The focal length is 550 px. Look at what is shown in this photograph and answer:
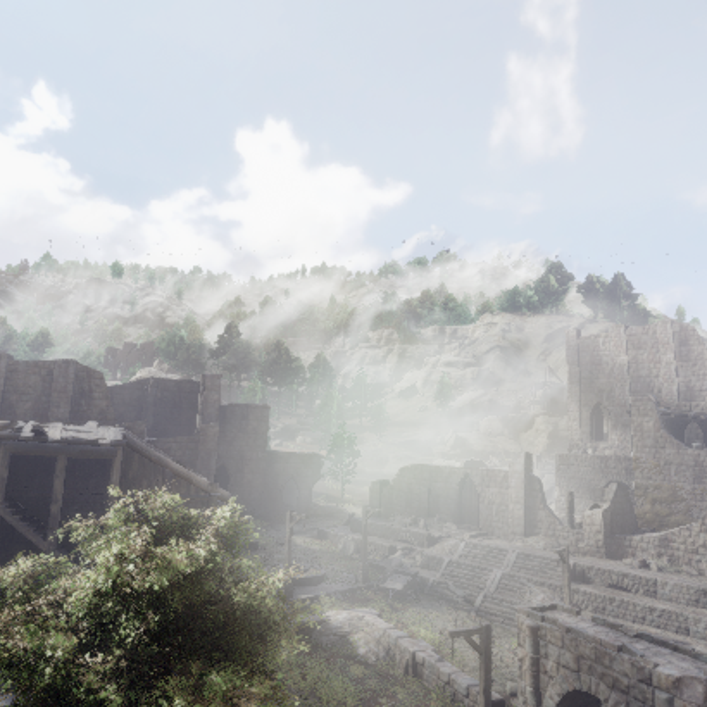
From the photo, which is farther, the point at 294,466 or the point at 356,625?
the point at 294,466

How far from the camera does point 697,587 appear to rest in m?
29.9

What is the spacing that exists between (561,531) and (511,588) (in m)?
6.96

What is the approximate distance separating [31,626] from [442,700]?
19.3 meters

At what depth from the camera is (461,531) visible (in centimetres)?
4284

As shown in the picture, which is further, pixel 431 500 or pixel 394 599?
pixel 431 500

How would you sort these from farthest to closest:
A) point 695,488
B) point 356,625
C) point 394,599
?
point 695,488
point 394,599
point 356,625

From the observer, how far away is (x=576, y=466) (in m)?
54.9

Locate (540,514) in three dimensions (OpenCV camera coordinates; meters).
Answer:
(13.26, 11.46, 40.13)

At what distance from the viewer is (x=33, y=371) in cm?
3765

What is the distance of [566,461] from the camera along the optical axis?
183 ft

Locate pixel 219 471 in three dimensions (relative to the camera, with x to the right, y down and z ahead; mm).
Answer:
(-14078, 12377, 58271)

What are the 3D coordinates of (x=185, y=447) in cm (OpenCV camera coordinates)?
(-1204, 670, 3953)

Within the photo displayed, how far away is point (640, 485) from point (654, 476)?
128 cm

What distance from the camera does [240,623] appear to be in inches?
462

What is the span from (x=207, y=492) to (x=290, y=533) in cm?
626

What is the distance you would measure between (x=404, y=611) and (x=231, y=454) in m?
25.9

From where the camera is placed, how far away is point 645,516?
146ft

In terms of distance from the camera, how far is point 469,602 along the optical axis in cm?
3506

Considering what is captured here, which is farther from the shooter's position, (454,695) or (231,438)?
(231,438)

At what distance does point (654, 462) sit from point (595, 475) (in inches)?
368

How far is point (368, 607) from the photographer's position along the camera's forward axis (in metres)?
32.4

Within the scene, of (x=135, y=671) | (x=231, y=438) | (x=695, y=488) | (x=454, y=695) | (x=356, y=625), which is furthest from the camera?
(x=231, y=438)
